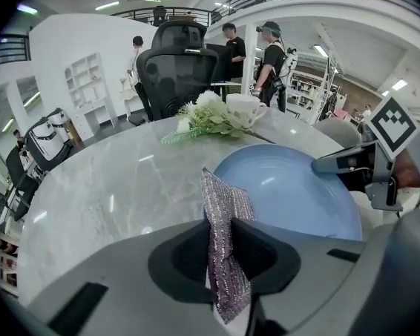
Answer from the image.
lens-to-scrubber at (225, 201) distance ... 105 mm.
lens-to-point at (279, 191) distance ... 167 mm.
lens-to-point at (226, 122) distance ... 262 mm.
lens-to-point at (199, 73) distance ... 558 mm.
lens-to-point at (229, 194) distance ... 116 mm.
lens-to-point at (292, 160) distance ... 195 mm.
